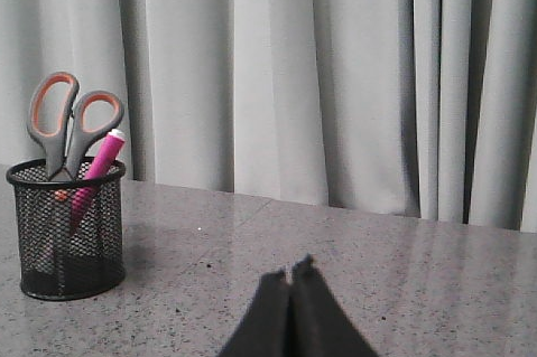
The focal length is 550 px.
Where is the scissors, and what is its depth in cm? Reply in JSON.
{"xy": [61, 167], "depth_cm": 47.1}
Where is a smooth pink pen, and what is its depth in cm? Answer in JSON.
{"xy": [113, 142], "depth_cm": 46.6}
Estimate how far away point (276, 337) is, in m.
0.085
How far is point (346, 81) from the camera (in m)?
0.704
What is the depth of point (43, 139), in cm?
46.8
